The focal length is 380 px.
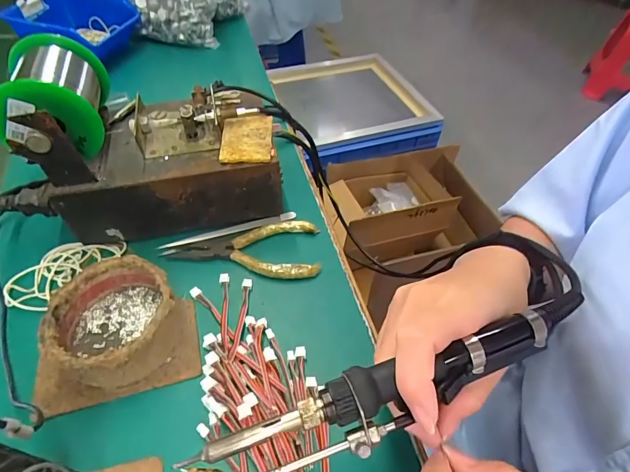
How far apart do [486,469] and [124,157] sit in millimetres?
324

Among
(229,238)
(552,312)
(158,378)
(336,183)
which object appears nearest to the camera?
(552,312)

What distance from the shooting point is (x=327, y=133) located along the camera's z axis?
119.0 cm

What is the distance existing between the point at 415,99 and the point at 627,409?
4.060 ft

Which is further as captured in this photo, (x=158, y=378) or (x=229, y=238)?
(x=229, y=238)

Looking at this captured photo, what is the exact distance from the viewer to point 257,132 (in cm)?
33.1

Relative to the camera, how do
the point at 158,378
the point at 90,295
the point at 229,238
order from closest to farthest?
the point at 158,378 < the point at 90,295 < the point at 229,238

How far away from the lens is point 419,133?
112.2 centimetres

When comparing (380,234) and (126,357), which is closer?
(126,357)

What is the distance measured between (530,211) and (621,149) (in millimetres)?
84

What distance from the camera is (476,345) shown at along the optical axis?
0.190 meters

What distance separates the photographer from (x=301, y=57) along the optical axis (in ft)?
4.870

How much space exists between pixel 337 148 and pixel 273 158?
2.473ft

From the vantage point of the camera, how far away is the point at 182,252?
33.7 centimetres

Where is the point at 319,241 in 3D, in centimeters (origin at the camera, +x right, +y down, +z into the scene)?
(0.4, 0.5, 35.7)

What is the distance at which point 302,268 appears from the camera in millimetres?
322

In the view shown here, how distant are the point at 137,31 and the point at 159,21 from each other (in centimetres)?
5.0

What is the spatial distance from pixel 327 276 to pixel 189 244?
125mm

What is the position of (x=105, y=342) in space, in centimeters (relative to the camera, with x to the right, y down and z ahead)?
(-15.6, 7.9, 28.5)

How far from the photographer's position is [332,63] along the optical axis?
4.297 ft

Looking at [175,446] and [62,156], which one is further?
[62,156]

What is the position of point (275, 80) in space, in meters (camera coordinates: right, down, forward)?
(-0.129, -0.505, 1.245)

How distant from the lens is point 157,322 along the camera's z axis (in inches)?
10.03
